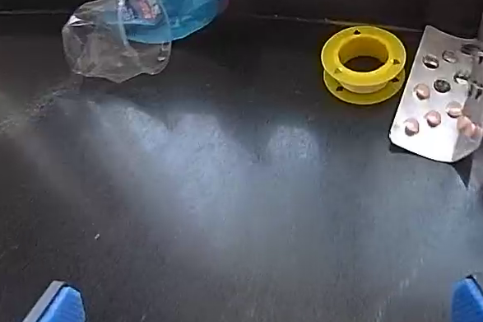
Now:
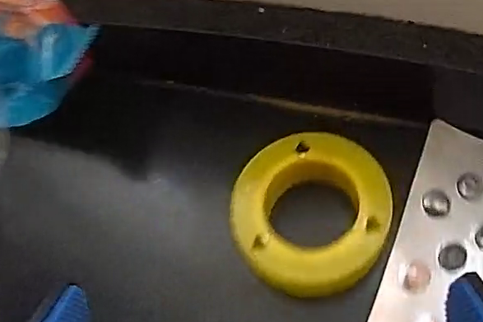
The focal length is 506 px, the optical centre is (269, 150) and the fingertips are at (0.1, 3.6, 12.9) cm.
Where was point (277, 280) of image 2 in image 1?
[347, 89]
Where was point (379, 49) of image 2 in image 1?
out of view
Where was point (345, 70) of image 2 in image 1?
out of view
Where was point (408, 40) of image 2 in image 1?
out of view
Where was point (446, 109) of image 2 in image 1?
[434, 19]
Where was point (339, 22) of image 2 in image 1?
out of view
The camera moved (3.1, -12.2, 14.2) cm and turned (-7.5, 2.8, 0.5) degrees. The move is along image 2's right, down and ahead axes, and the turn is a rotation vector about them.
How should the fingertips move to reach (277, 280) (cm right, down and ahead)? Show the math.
In image 1: (347, 89)
Lens distortion: small
With the camera's turn undone = (347, 89) rotated by (7.5, -2.8, -0.5) degrees = (323, 20)
Parallax in y = 20 - 280 = -260 px
Pixels from centre = 20 - 150 = -130 px
Depth = (focal length · move down - pixels from centre · move ahead) / parallax = (506 · (-12.2) - (-130) · 14.2) / (-260) = (-6173.2 - (-1846)) / (-260) = -4327.2 / (-260) = 16.6 cm
Right of the camera = (x - centre x) · depth / focal length = (277 - 269) · 16.6 / 506 = 0.3 cm
Down from the camera = (y - centre y) · depth / focal length = (280 - 150) · 16.6 / 506 = 4.3 cm
Offset = (right, down, depth) - fingertips = (0.3, 4.3, 16.6) - (0.1, 3.6, 12.9) = (0.2, 0.7, 3.7) cm
If I closed now, would that point be between the fingertips? no
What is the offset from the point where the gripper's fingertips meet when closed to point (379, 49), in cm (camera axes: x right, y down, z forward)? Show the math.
In image 1: out of view, so can't triangulate
Depth by eye ≈ 17.3 cm
Right of the camera ≈ 3.9 cm
Down from the camera ≈ -3.6 cm
Offset = (right, down, depth) - fingertips = (3.9, -3.6, 17.3) - (0.1, 3.6, 12.9) = (3.8, -7.2, 4.4) cm
If I closed now, would that point be between the fingertips? no
